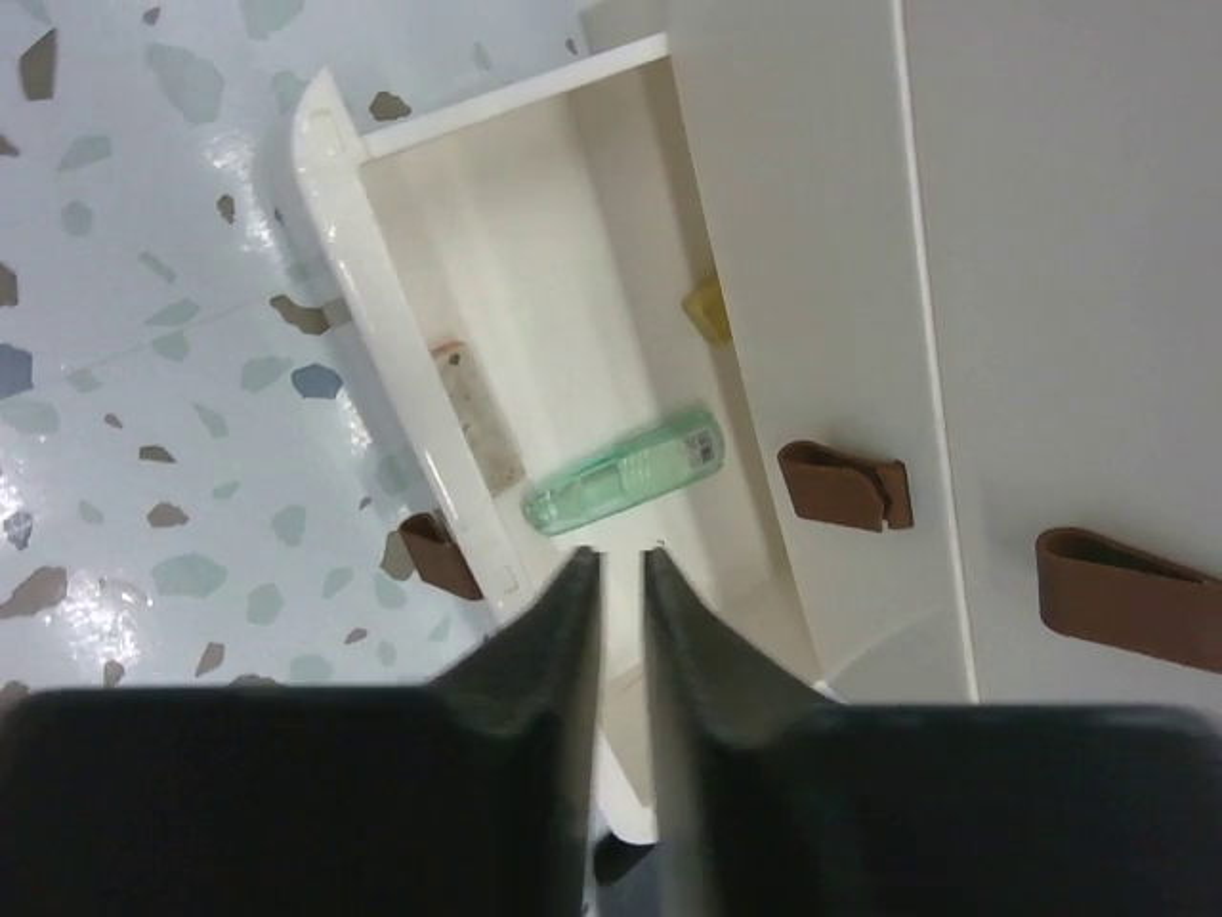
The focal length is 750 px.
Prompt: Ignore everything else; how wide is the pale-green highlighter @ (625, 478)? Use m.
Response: 0.028 m.

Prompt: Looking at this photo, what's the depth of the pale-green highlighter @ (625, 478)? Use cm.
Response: 31.4 cm.

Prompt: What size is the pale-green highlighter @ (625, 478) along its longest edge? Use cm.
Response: 8.7 cm.

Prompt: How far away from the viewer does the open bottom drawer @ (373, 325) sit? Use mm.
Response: 181 mm.

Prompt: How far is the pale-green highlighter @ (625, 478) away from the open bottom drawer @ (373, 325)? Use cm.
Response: 15.1 cm.

